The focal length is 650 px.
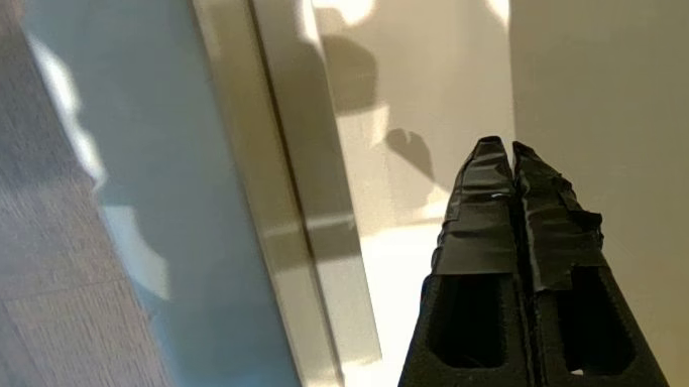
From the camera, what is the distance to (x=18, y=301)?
58.2 centimetres

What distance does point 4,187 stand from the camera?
539 millimetres

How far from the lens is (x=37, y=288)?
0.578 m

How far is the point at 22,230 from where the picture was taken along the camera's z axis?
55.5cm

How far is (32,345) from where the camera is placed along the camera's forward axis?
0.602 metres

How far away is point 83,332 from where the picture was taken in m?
0.602

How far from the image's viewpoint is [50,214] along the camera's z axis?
0.551m
